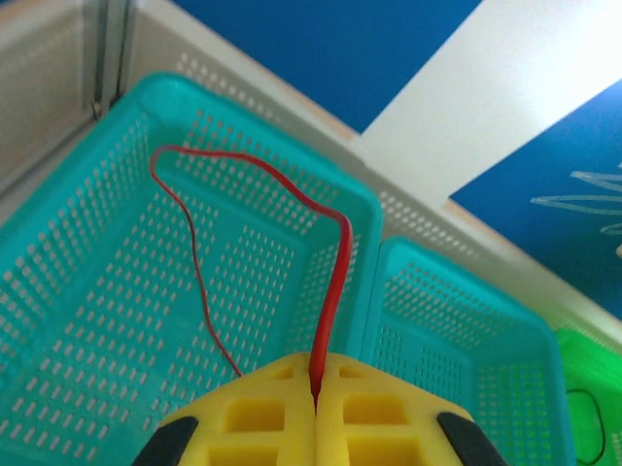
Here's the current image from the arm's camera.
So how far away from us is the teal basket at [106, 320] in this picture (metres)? ~0.33 metres
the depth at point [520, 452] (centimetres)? ~41 centimetres
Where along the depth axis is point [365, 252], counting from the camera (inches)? ~14 inches
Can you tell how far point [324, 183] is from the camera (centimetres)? ~40 centimetres
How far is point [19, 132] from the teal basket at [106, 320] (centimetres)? ~21 centimetres
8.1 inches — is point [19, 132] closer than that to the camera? No
